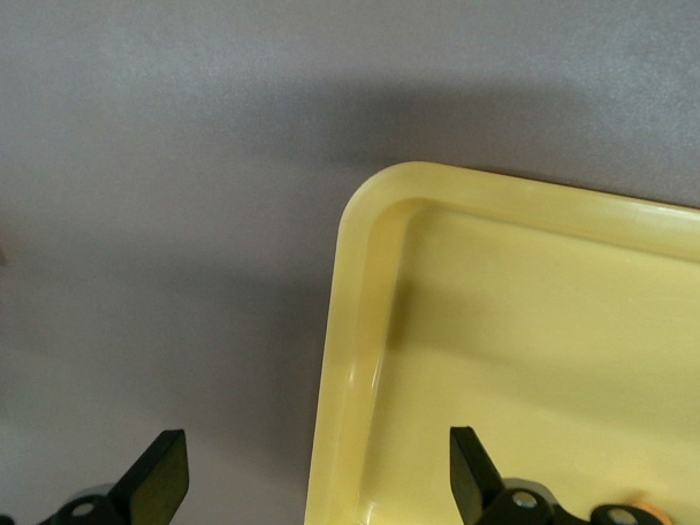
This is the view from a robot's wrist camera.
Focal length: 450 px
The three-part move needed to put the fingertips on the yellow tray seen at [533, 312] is 4in right, 1in up and 2in forward.
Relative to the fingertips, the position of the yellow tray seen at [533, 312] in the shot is higher.
